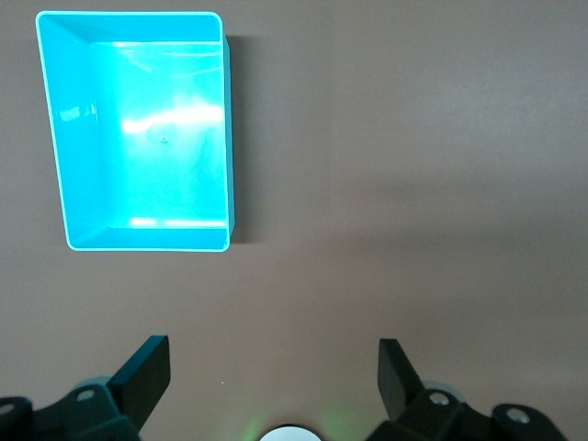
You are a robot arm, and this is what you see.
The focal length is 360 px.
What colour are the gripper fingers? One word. Black
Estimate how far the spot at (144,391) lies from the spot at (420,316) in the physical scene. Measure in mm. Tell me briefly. Just about 606mm.
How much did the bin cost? I can't tell the bin's price from the photo.
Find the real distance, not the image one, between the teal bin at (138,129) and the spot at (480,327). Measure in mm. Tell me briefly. 700mm or so.
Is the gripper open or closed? The gripper is open.
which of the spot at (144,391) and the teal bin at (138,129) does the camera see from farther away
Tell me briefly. Looks like the teal bin at (138,129).
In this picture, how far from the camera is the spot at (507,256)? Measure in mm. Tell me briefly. 629mm.
